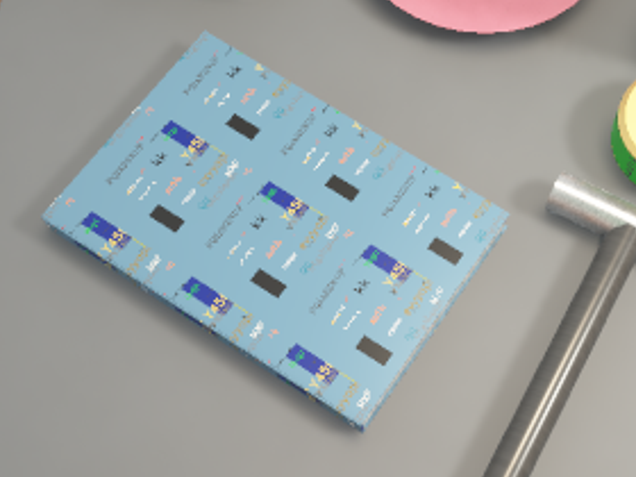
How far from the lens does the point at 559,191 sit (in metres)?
0.639

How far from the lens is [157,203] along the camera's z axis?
26.26 inches

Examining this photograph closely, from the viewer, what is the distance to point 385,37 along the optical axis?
72.7 centimetres

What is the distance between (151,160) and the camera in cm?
68.0

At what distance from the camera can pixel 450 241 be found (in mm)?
637

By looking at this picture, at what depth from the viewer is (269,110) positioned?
687mm

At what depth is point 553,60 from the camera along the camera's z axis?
70.8 cm

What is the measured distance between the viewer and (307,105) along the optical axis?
2.250ft

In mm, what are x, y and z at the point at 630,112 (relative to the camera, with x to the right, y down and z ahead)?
(201, -82, 646)
